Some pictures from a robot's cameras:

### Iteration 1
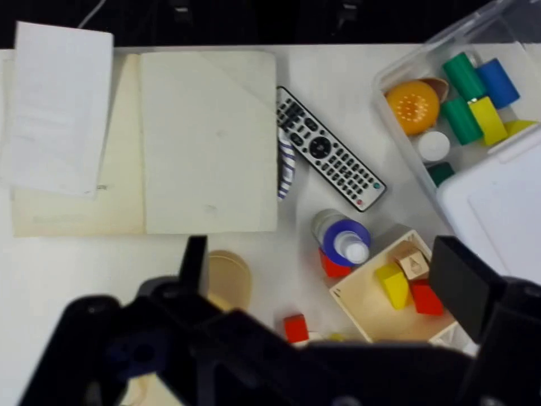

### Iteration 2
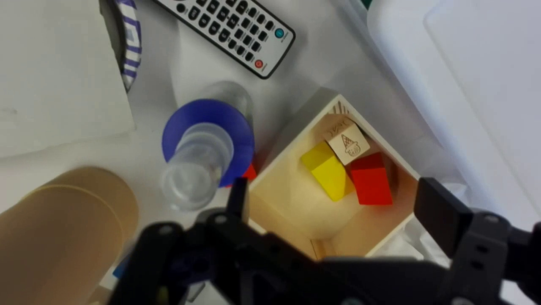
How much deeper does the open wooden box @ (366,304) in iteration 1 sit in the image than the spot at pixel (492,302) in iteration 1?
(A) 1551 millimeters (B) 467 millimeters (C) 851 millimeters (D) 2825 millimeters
(B)
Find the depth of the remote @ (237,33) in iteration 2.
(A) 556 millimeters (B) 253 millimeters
(B)
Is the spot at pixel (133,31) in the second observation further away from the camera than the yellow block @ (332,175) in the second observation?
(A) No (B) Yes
(A)
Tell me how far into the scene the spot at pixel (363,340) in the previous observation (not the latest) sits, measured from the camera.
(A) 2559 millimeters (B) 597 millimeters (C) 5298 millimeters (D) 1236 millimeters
(B)
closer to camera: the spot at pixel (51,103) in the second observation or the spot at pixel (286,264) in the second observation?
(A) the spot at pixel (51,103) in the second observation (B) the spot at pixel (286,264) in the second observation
(B)
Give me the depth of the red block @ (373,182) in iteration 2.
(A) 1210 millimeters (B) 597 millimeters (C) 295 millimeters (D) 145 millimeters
(C)
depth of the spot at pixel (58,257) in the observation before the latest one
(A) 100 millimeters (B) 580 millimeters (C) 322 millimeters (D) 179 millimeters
(B)
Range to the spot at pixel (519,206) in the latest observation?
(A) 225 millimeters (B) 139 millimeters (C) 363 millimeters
(A)
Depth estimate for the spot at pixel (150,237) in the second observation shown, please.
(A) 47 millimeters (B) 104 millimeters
(B)
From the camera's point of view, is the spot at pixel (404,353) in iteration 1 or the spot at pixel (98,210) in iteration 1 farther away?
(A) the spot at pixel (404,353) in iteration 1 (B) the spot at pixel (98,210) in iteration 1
(B)
